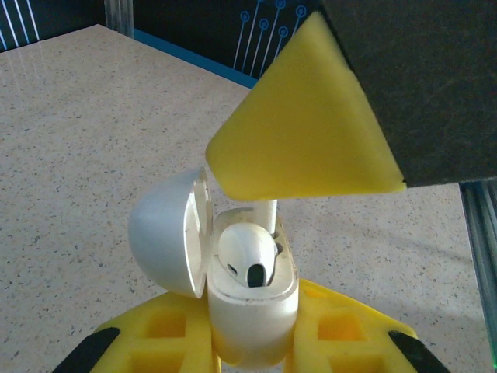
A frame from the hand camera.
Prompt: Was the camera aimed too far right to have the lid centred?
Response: Yes

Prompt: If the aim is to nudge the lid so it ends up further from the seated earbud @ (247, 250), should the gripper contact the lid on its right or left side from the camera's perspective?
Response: Right

